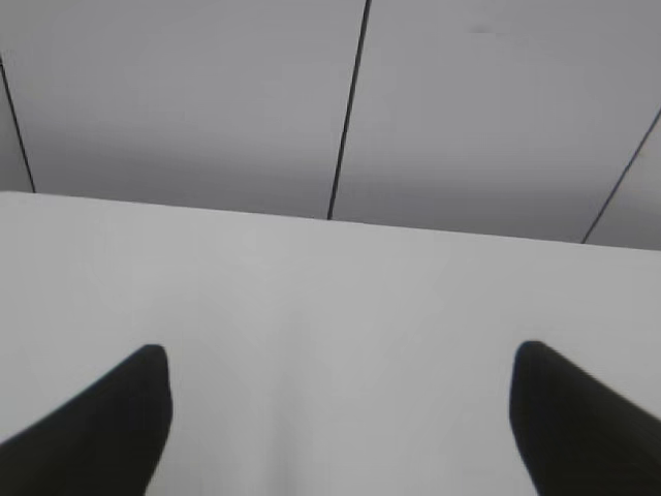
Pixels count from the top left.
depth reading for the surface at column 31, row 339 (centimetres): 43
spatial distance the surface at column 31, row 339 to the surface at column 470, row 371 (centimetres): 38
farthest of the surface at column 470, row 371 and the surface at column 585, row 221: surface at column 585, row 221
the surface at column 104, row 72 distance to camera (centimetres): 59
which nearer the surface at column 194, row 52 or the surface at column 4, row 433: surface at column 4, row 433
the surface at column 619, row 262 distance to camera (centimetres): 62
